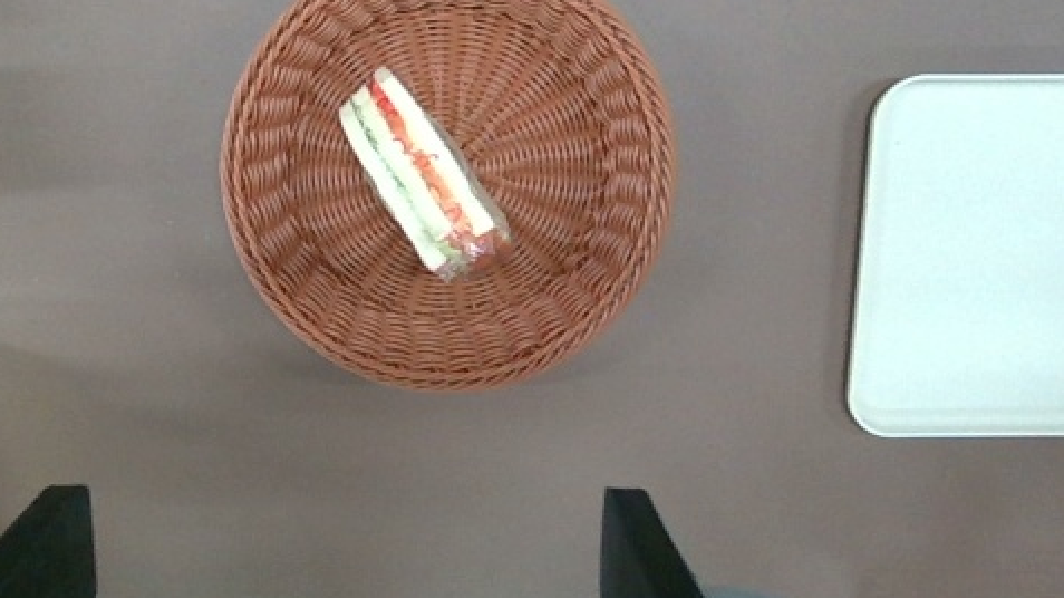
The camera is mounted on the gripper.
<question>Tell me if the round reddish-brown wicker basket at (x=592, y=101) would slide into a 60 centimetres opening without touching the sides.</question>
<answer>yes</answer>
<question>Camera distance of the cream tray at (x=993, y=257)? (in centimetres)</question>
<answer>I'd estimate 62.2 centimetres.</answer>
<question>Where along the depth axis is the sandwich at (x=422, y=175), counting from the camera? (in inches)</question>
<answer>Roughly 20.4 inches.</answer>
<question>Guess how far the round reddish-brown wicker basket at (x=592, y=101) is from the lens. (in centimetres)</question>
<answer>I'd estimate 58.8 centimetres.</answer>
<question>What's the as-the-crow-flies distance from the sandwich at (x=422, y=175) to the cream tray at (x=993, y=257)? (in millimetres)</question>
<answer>About 430 millimetres apart.</answer>
